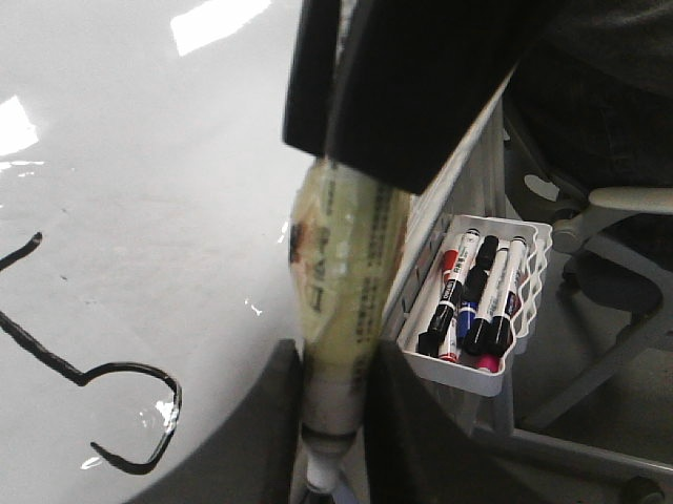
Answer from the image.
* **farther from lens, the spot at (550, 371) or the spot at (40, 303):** The spot at (550, 371)
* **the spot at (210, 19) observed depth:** 289 millimetres
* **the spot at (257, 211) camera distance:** 246 millimetres
